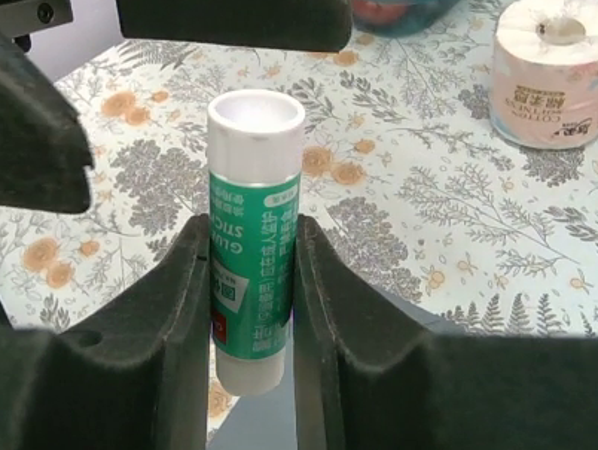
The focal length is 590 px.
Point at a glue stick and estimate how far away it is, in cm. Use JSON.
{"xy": [256, 125], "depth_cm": 11.1}
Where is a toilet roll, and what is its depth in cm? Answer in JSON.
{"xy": [561, 42], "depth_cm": 50.1}
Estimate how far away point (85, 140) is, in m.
0.07
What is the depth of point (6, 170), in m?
0.08
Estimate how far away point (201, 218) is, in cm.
14.5
